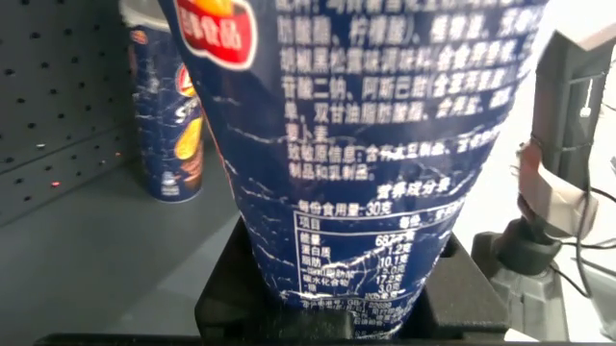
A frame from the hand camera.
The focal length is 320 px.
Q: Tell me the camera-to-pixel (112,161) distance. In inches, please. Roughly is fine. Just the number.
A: 15
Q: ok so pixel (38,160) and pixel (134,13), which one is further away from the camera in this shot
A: pixel (38,160)
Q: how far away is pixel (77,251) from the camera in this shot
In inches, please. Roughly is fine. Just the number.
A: 12
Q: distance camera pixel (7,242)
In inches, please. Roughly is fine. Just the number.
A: 11
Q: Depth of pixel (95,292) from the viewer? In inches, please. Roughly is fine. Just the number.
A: 11
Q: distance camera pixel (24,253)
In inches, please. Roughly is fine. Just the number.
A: 11
